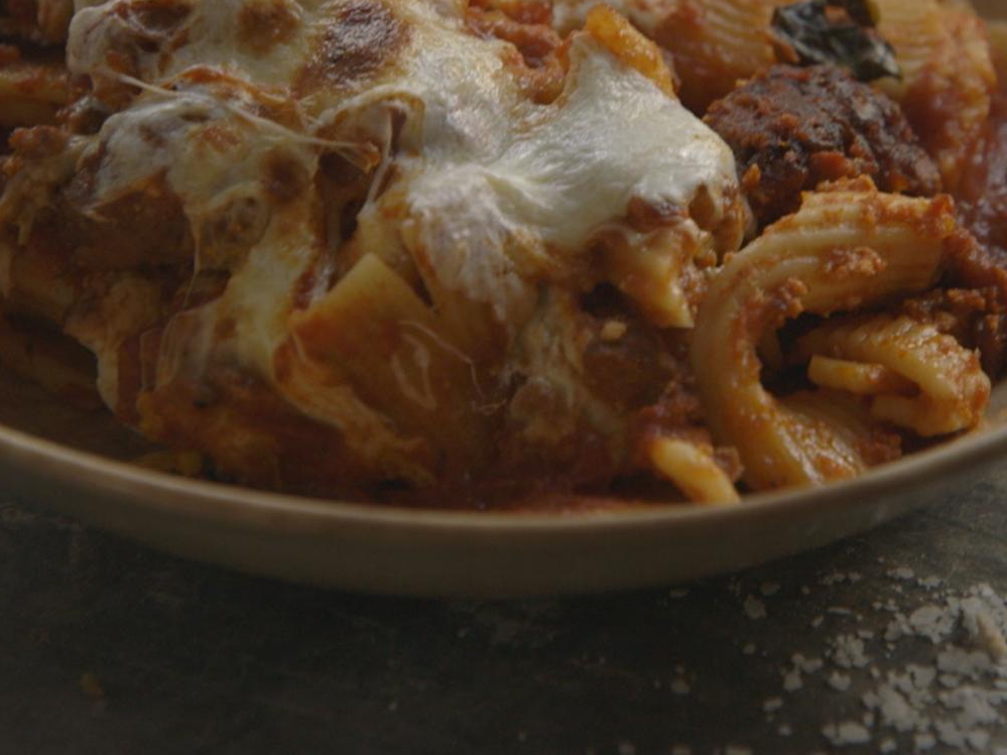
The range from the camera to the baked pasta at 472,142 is 33.4 cm.
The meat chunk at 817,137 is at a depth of 35.4 cm.
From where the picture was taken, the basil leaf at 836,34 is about 38.8 cm away.
